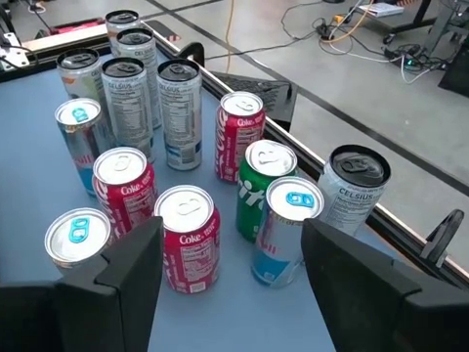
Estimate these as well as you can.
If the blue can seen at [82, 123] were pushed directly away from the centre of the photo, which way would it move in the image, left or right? left
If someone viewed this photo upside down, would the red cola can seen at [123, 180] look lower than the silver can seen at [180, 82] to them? no
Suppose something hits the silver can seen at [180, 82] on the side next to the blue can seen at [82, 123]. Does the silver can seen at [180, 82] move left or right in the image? right
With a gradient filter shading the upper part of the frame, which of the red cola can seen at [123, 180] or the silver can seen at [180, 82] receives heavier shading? the silver can
